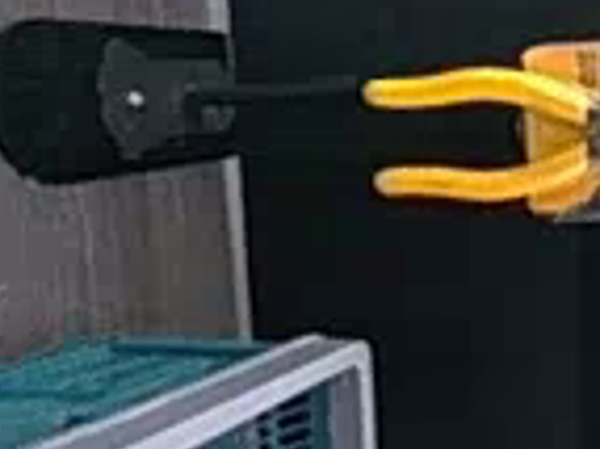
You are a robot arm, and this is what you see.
Point (65, 157) sits 18.8 inches from the camera.
The real-world distance between point (354, 48) and point (39, 304) is approximately 9.4 inches.
The camera sees point (69, 35) at a depth of 19.3 inches.
Of point (39, 304) and point (86, 400), the more remote from the camera is point (39, 304).
Depth-wise, of point (543, 77) and point (354, 48), the nearer is point (543, 77).
Point (451, 220) has a depth from the camera of 21.4 inches.
